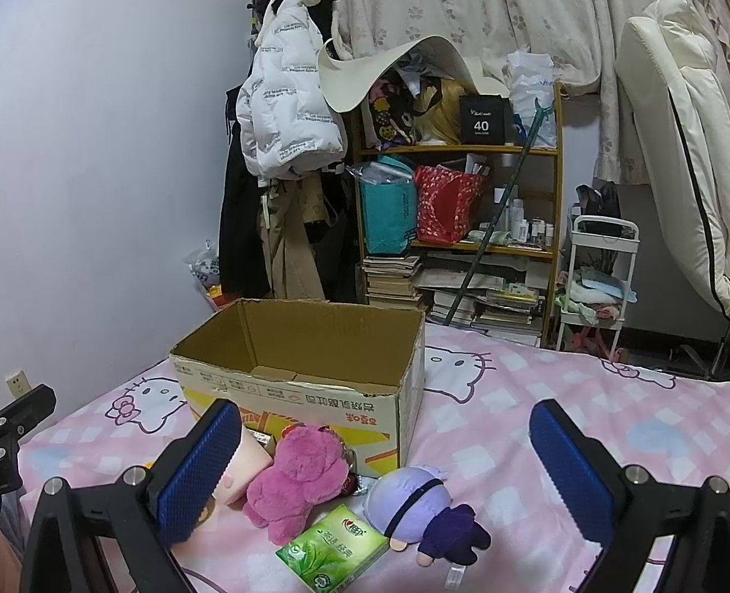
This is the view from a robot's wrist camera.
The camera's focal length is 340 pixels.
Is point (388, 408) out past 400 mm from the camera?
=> no
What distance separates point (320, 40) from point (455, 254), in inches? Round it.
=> 36 in
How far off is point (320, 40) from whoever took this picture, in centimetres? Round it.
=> 94 cm
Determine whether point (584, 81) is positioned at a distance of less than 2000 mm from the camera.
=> yes
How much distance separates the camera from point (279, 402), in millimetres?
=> 277 mm
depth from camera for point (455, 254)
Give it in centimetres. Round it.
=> 114 cm
